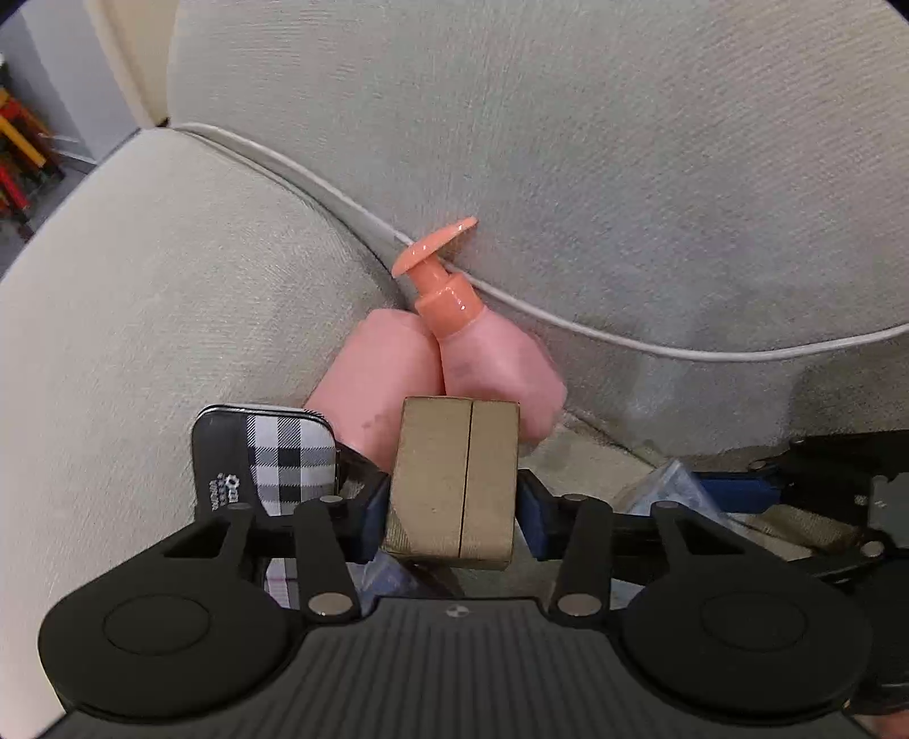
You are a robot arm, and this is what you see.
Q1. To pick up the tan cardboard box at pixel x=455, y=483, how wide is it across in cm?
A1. 3.9

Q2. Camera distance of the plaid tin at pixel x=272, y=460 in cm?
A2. 13.9

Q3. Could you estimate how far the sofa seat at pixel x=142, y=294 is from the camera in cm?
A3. 16.7

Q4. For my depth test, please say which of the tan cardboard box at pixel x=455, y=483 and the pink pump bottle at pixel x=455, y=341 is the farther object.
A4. pink pump bottle

